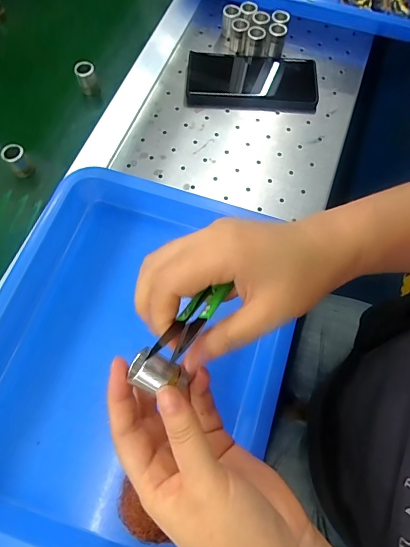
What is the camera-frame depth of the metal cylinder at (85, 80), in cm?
45.1
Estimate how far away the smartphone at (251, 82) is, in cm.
45.3
